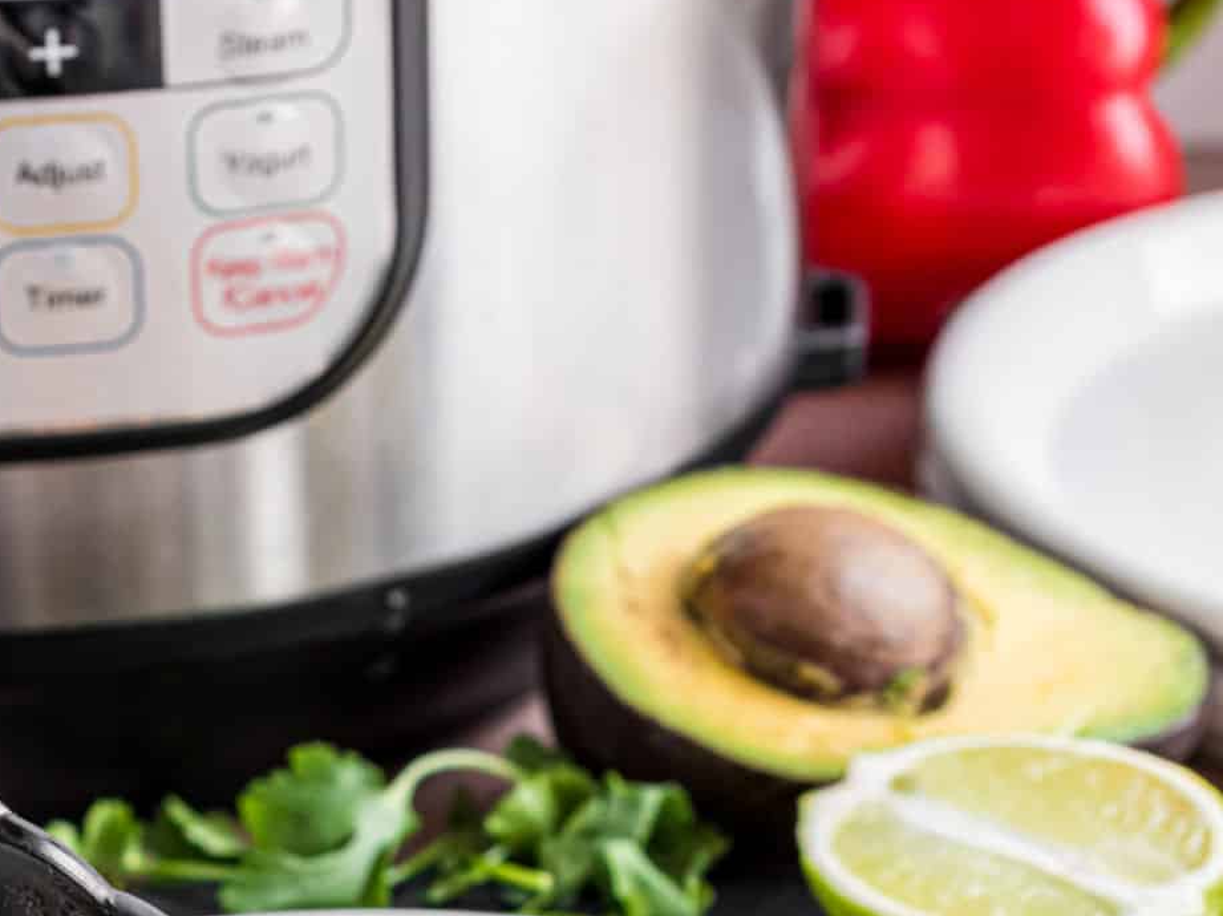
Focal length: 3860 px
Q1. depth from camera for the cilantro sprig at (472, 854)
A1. 65.6 centimeters.

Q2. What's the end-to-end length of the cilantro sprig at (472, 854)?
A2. 11.2 centimeters.

